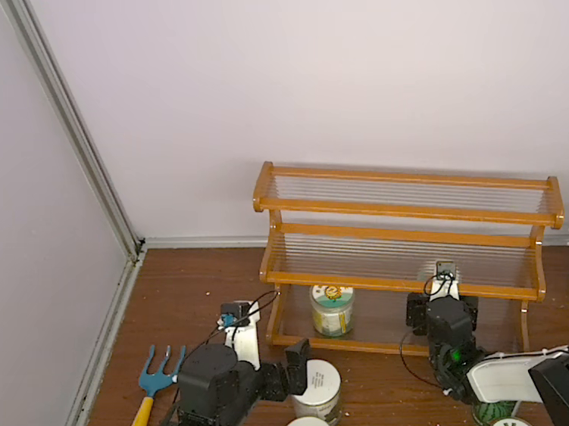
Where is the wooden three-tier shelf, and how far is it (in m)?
(470, 228), 1.279 m
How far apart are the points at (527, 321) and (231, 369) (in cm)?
62.0
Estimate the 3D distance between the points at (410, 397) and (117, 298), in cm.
69.1
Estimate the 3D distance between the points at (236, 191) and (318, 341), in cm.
33.6
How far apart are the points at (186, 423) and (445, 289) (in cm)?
45.7
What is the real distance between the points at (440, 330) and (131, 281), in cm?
73.6
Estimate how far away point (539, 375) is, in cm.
60.0
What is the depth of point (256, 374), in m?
0.73
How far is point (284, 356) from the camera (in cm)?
74.3
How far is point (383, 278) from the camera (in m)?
0.96
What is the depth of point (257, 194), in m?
0.88
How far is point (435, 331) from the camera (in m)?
0.83
